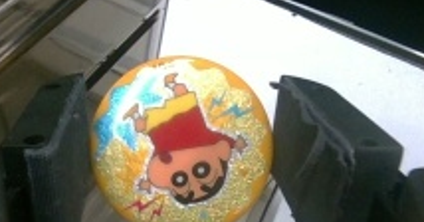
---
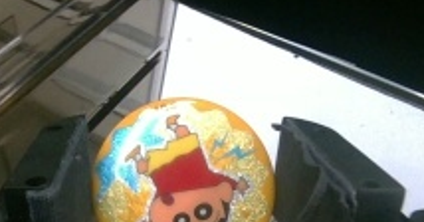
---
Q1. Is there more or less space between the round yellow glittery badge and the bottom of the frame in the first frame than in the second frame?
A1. more

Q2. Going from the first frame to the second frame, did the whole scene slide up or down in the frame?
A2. down

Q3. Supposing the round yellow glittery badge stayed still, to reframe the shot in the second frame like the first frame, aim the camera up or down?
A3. down

